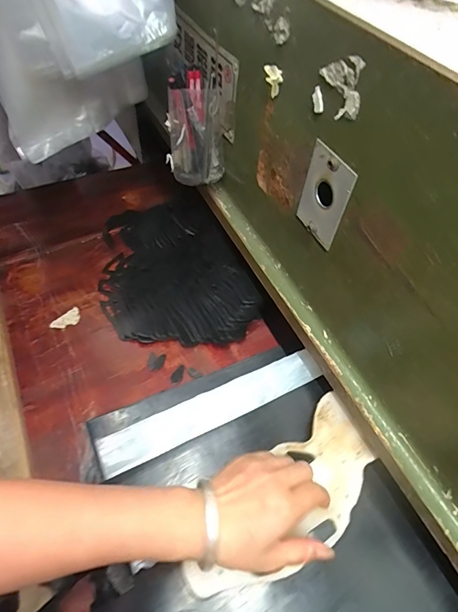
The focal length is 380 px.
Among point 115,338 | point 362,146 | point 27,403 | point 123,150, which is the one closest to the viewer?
point 362,146

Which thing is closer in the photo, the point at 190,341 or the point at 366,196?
the point at 366,196

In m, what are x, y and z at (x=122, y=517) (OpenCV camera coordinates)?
(-0.082, 0.163, 0.292)

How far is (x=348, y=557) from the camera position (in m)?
0.36

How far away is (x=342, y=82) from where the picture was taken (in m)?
0.30

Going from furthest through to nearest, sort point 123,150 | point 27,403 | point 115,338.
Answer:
1. point 123,150
2. point 115,338
3. point 27,403

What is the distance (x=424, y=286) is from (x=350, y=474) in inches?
8.20

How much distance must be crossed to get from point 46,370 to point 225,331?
0.817 ft

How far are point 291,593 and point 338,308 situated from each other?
0.890ft

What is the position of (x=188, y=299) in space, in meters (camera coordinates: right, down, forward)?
(-0.060, -0.010, 0.561)

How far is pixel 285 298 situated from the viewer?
1.558 feet

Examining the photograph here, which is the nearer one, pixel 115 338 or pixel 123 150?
pixel 115 338

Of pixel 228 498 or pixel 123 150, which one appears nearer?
pixel 228 498

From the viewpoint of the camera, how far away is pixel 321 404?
42.8cm

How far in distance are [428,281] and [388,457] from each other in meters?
0.19

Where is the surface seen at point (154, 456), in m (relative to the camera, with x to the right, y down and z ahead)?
(-0.081, 0.163, 0.410)

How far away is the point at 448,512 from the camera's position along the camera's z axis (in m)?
0.34

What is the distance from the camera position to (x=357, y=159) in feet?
1.03

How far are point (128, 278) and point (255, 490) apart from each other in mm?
393

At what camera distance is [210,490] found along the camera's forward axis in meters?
0.32

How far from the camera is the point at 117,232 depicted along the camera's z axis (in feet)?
2.20

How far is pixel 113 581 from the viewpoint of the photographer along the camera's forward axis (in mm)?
378

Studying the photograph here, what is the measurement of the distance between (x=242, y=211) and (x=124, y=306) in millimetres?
226
